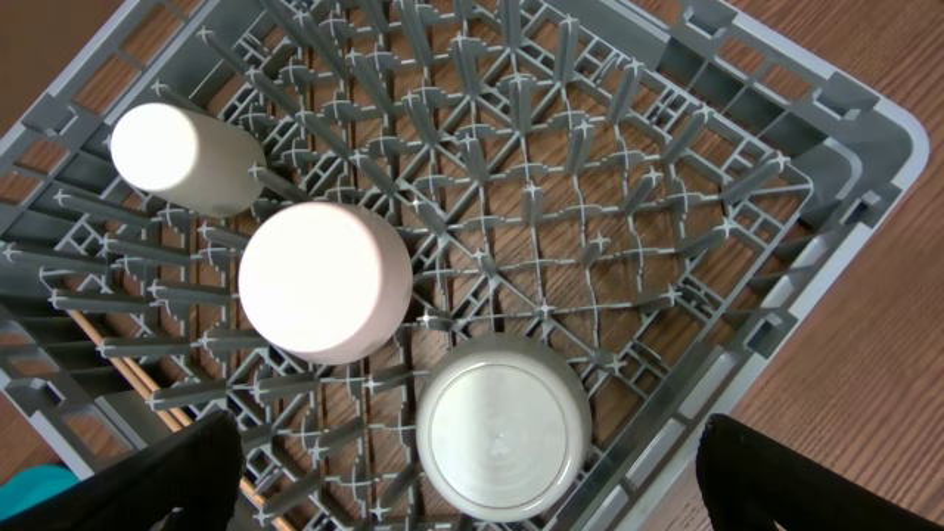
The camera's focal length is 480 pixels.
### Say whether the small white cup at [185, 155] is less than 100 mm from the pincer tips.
no

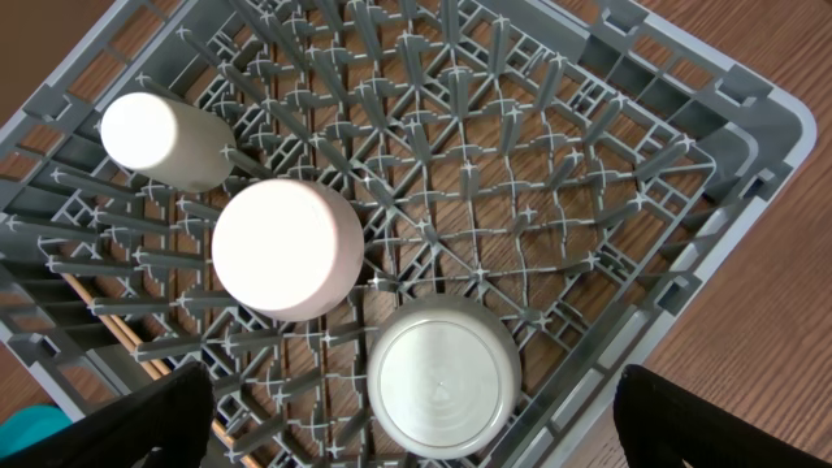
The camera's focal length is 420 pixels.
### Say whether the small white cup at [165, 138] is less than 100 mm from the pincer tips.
no

